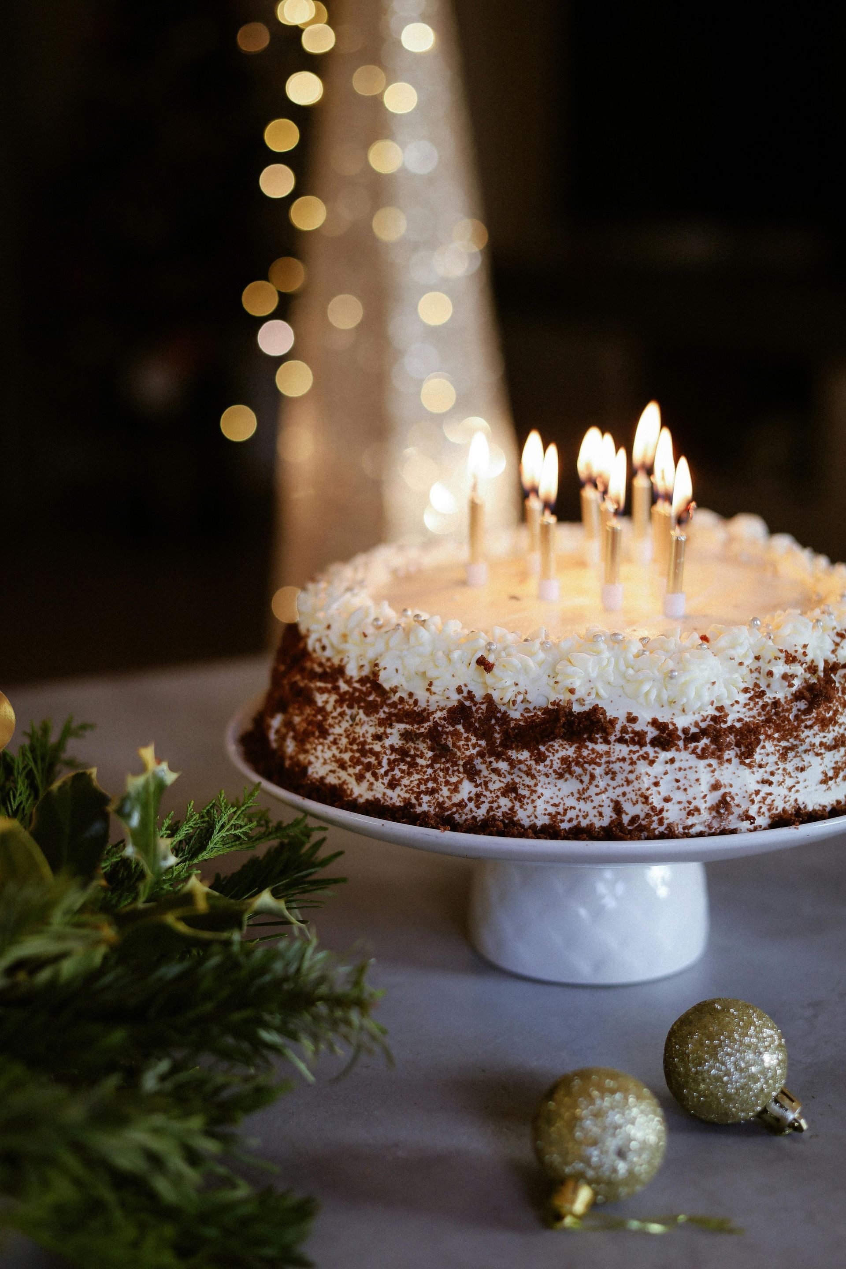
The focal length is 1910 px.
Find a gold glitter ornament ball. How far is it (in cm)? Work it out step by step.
Position in the image: (600, 1132)
Endpoints: (547, 1093), (654, 1173)
Size in pixels = √((654 − 547)² + (1173 − 1093)²) = 134 px
Real size ≈ 4.1 cm
Distance from the camera = focal length × real size ÷ size in pixels = 1910 × 4.1 ÷ 134 = 58.4 cm
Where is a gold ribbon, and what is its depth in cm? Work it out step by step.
Position in the image: (646, 1227)
Endpoints: (552, 1225), (742, 1230)
Size in pixels = √((742 − 552)² + (1230 − 1225)²) = 190 px
Real size ≈ 5.8 cm
Distance from the camera = focal length × real size ÷ size in pixels = 1910 × 5.8 ÷ 190 = 58.3 cm
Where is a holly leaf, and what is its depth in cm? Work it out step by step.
Position in the image: (146, 814)
Endpoints: (146, 746), (149, 876)
Size in pixels = √((149 − 146)² + (876 − 746)²) = 130 px
Real size ≈ 3.9 cm
Distance from the camera = focal length × real size ÷ size in pixels = 1910 × 3.9 ÷ 130 = 57.3 cm
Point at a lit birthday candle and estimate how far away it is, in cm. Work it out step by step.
Position in the image: (614, 536)
Endpoints: (610, 612), (621, 447)
Size in pixels = √((621 − 610)² + (612 − 447)²) = 165 px
Real size ≈ 6.5 cm
Distance from the camera = focal length × real size ÷ size in pixels = 1910 × 6.5 ÷ 165 = 75.2 cm
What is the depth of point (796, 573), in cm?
82.1
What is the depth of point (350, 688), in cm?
73.3
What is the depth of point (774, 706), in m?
0.706
